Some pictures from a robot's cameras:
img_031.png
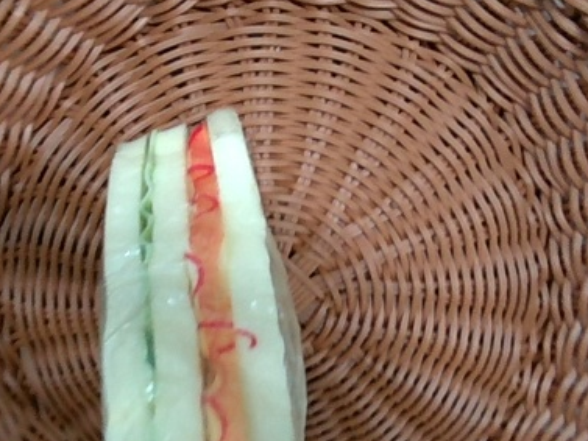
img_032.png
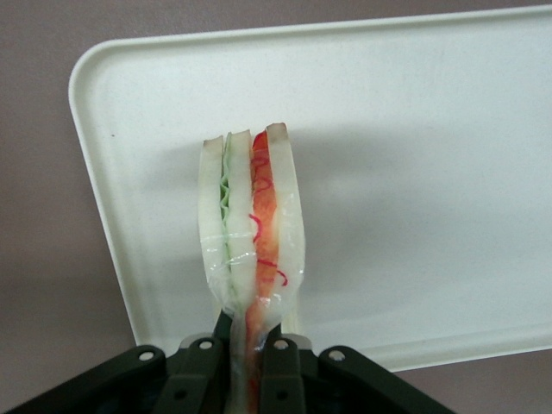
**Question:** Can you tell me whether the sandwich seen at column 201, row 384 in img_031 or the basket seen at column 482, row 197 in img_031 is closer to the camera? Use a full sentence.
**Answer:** Of the sandwich seen at column 201, row 384 in img_031 and the basket seen at column 482, row 197 in img_031, the one in front from the camera's view is the sandwich.

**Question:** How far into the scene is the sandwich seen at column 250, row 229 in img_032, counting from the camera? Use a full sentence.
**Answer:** By my estimate, the sandwich seen at column 250, row 229 in img_032 is 0.14 m from the camera.

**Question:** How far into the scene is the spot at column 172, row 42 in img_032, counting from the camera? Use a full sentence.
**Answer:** By my estimate, the spot at column 172, row 42 in img_032 is 0.20 m from the camera.

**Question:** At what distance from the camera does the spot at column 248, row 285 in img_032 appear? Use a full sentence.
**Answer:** The spot at column 248, row 285 in img_032 lies at roughly 0.13 m from the camera.

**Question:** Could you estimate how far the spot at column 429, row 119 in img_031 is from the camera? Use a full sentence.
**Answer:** The z-distance from the camera to the spot at column 429, row 119 in img_031 is 0.23 m.

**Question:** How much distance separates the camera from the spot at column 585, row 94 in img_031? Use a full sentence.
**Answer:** The camera sees the spot at column 585, row 94 in img_031 at a depth of 0.21 m.

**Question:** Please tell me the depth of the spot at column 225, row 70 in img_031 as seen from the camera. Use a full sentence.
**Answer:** In camera coordinates, the spot at column 225, row 70 in img_031 has a depth of 0.23 m.

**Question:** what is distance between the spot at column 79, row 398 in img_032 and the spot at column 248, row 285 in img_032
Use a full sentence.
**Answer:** The straight-line distance between the spot at column 79, row 398 in img_032 and the spot at column 248, row 285 in img_032 is 0.06 m.

